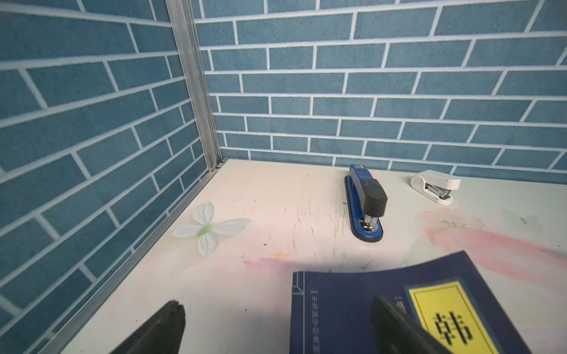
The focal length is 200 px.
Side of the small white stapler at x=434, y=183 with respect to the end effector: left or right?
right
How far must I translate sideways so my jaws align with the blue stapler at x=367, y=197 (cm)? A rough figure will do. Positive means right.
12
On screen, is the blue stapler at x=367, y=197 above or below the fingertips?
above
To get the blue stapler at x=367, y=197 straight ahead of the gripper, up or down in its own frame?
down
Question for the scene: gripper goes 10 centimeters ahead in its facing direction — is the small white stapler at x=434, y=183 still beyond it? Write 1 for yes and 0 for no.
1
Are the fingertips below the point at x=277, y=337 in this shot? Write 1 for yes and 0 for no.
0
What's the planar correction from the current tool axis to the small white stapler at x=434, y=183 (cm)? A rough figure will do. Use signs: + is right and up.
26, -5
